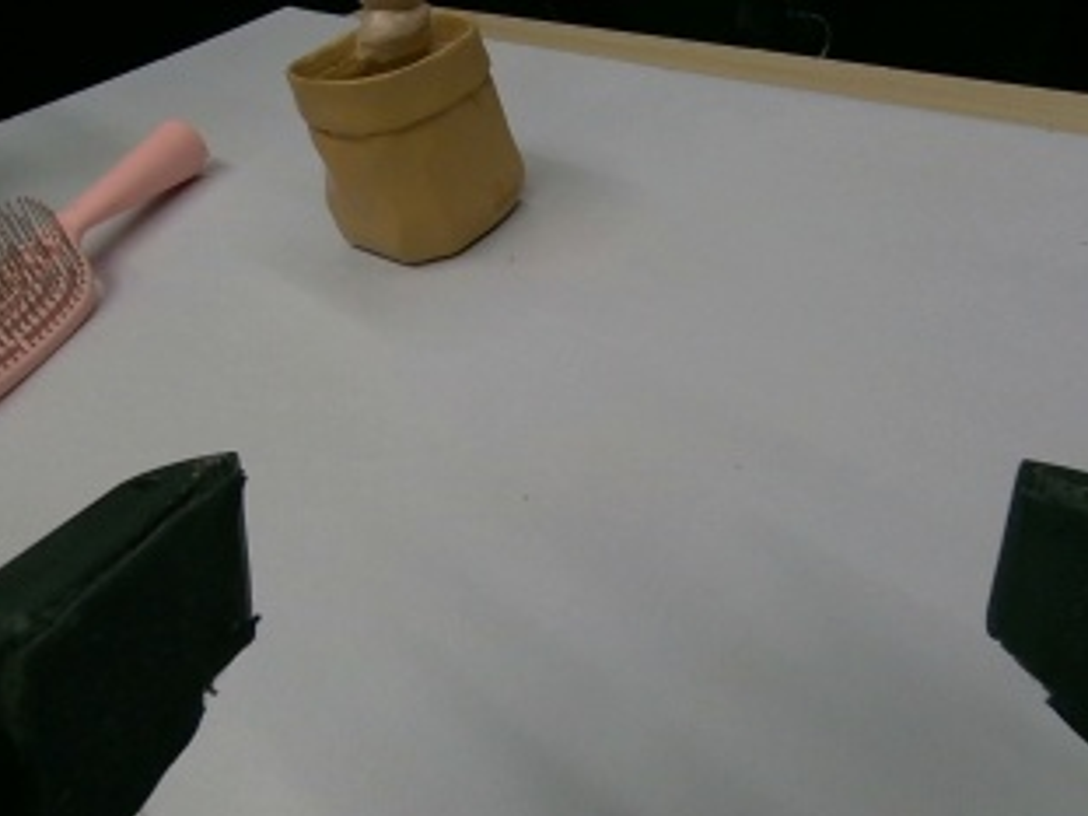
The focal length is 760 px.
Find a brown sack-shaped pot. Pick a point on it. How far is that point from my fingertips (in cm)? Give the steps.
Where the fingertips would meet: at (601, 464), depth ≈ 11.2 cm
Brown sack-shaped pot: at (411, 134), depth ≈ 28.1 cm
Forward = object depth - fingertip depth = 28.1 - 11.2 = 16.9 cm
Right of the fingertips ≈ -5.7 cm
Down from the fingertips ≈ -11.2 cm
Total distance = √(forward² + right² + down²) = √(16.9² + (-5.7)² + (-11.2)²) = 21.1 cm
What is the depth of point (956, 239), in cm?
27.7
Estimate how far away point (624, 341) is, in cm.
26.3
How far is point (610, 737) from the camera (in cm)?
16.5
